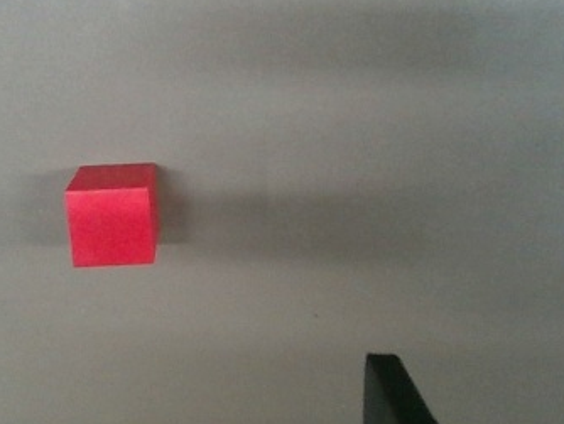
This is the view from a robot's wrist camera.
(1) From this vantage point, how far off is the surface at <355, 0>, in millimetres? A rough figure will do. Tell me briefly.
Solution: Close to 267mm.
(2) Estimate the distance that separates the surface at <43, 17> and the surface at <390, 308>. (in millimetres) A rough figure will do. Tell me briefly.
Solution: approx 204mm
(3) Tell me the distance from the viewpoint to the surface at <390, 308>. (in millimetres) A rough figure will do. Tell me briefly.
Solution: Approximately 320mm.
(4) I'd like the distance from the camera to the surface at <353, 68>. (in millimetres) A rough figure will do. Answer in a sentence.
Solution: I'd estimate 277mm.
